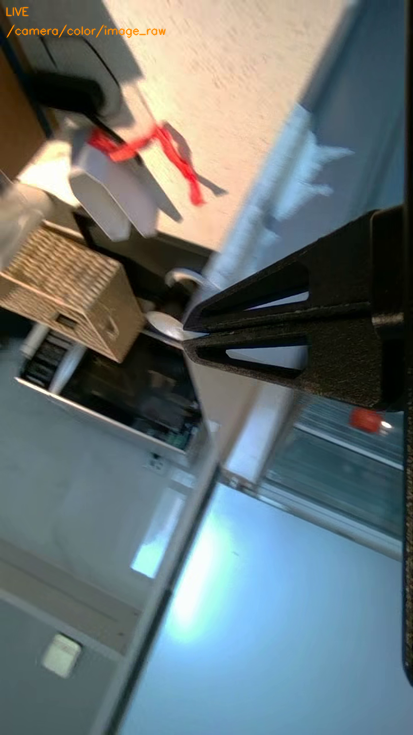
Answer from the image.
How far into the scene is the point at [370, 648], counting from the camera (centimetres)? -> 60
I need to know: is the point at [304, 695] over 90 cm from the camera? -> no
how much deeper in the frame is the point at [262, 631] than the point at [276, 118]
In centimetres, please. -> 21
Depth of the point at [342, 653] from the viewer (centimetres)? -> 60
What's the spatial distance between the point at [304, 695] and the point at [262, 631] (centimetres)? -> 11
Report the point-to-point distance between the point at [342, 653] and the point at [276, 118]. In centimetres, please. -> 78
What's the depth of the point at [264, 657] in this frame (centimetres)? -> 60
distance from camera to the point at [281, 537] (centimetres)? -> 66
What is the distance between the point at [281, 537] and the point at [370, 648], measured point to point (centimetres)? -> 21
